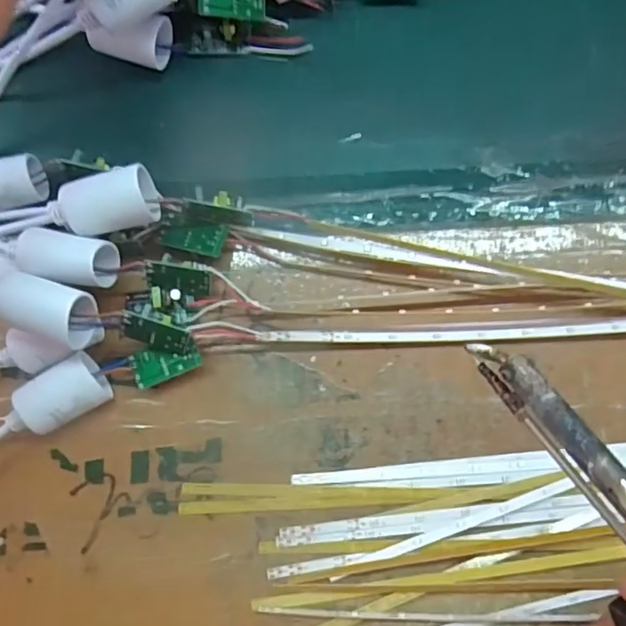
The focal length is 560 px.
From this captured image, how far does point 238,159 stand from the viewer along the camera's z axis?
0.350 meters

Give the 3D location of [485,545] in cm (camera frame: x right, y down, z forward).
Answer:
(9.5, 12.8, 29.6)

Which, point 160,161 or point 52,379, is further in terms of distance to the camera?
point 160,161

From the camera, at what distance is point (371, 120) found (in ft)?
1.180

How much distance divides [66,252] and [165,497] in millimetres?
142

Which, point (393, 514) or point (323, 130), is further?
point (323, 130)

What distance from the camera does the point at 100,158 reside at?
34.6cm

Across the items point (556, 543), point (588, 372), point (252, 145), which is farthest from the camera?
point (252, 145)

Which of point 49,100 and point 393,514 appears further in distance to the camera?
point 49,100

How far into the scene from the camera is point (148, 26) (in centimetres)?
33.2

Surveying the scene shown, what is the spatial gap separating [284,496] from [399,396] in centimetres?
8.7

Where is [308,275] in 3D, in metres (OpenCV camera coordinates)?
(-0.002, -0.022, 0.334)

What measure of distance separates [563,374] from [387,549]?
14.2cm

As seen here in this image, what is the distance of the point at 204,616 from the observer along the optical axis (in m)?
0.300

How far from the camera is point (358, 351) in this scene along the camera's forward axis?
0.323 meters

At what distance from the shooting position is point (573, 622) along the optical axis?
293 mm

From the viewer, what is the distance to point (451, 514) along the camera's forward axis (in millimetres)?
300

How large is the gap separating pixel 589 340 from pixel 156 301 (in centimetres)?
24.8

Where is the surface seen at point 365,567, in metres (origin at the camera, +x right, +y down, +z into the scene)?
(0.029, 0.141, 0.298)

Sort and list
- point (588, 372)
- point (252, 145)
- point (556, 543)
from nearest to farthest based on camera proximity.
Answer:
point (556, 543) < point (588, 372) < point (252, 145)

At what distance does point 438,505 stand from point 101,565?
0.191 m

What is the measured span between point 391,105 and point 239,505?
0.261 m

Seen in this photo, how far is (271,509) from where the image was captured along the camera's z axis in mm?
308
